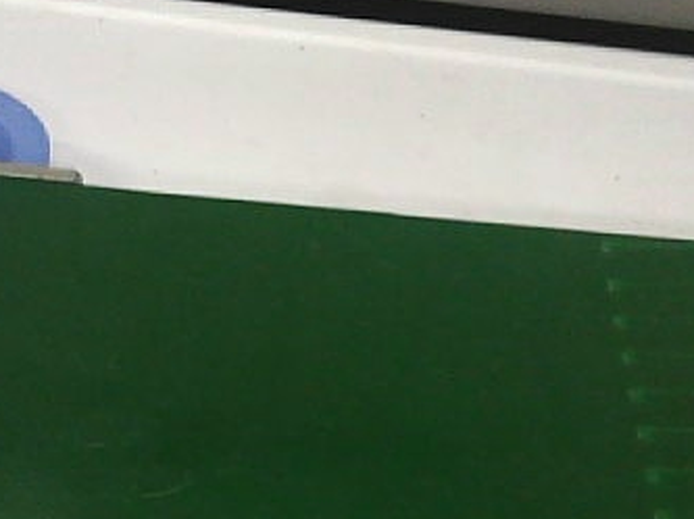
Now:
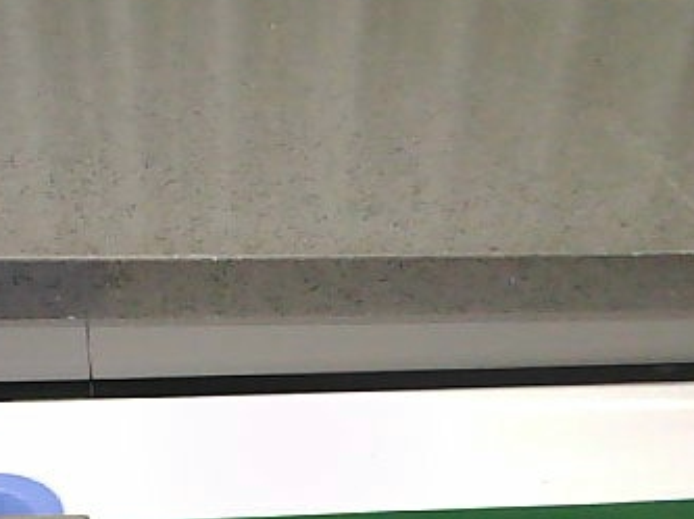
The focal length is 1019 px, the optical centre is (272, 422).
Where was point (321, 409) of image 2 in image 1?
[367, 47]
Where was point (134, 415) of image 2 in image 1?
[140, 21]
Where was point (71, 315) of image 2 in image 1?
out of view
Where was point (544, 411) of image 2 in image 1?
[629, 89]
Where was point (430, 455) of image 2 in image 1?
[485, 128]
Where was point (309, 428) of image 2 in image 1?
[349, 71]
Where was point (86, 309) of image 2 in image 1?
out of view
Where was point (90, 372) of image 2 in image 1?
out of view
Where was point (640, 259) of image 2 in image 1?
out of view
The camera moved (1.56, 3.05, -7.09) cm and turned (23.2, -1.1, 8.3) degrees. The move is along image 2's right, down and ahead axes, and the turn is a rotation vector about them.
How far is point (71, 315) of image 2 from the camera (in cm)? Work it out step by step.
In image 1: out of view, so can't triangulate
Depth ≈ 57.2 cm
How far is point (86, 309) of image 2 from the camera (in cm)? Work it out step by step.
In image 1: out of view, so can't triangulate
Depth ≈ 57.1 cm
